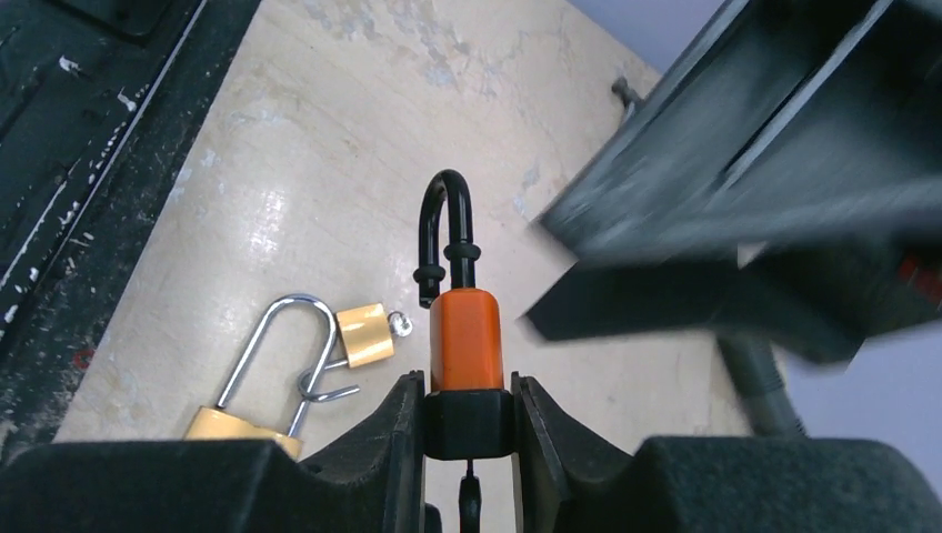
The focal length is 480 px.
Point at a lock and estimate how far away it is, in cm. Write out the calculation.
Pixel: (464, 339)
Edge pixels: (453, 170), (471, 461)
Size in pixels = √((471 − 453)² + (461 − 170)²) = 292 px
Physical size ≈ 8.1 cm
Distance = focal length × physical size / size in pixels = 480 × 8.1 / 292 = 13.3 cm
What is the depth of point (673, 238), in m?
0.10
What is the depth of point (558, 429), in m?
0.09
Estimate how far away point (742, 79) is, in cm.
10.3
